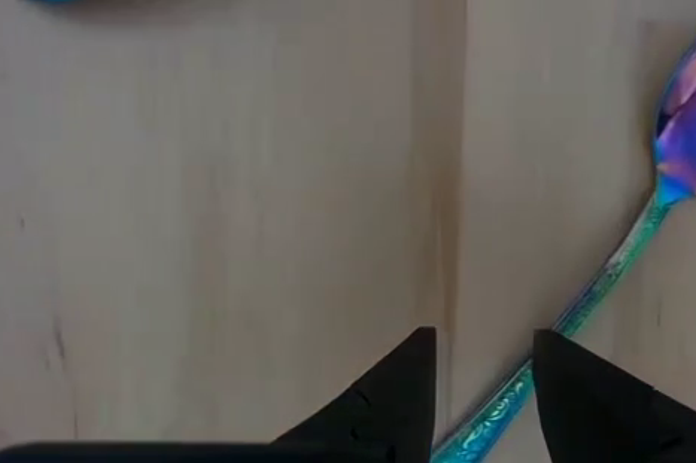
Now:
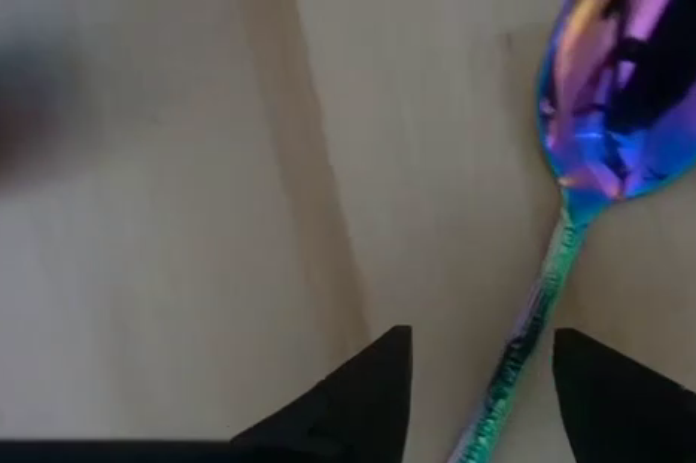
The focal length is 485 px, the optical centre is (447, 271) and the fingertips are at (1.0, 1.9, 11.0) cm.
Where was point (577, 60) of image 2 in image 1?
out of view
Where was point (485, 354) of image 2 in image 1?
[537, 320]
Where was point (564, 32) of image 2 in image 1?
out of view
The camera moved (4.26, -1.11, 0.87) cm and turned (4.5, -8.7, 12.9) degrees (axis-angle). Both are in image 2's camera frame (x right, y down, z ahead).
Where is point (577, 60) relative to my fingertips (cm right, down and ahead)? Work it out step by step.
Match in image 1: out of view, so can't triangulate
Estimated depth: about 9.4 cm
Right of the camera = (x - centre x) * depth / focal length = (577 - 447) * 9.4 / 485 = 2.5 cm
Down from the camera = (y - centre y) * depth / focal length = (60 - 271) * 9.4 / 485 = -4.1 cm
Offset = (right, down, depth) - fingertips = (2.5, -4.1, 9.4) - (1.0, 1.9, 11.0) = (1.5, -6.0, -1.6) cm
Between the fingers? no
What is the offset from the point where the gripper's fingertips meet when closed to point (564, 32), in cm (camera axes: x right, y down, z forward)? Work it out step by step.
Match in image 1: out of view, so can't triangulate
Estimated depth: about 9.5 cm
Right of the camera = (x - centre x) * depth / focal length = (564 - 447) * 9.5 / 485 = 2.3 cm
Down from the camera = (y - centre y) * depth / focal length = (32 - 271) * 9.5 / 485 = -4.7 cm
Offset = (right, down, depth) - fingertips = (2.3, -4.7, 9.5) - (1.0, 1.9, 11.0) = (1.3, -6.6, -1.5) cm
Between the fingers? no
